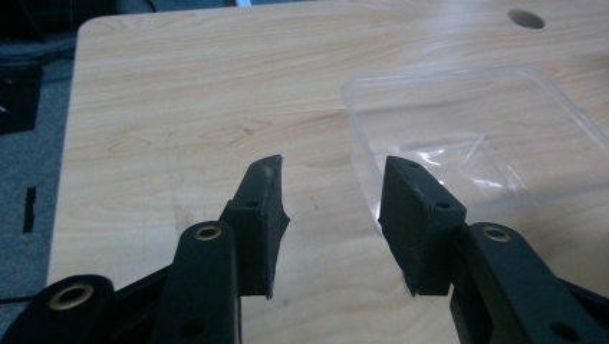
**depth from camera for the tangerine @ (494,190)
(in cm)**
I don't see the tangerine anywhere in the frame.

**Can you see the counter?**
yes

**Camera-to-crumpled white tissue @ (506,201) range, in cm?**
I can't see the crumpled white tissue here.

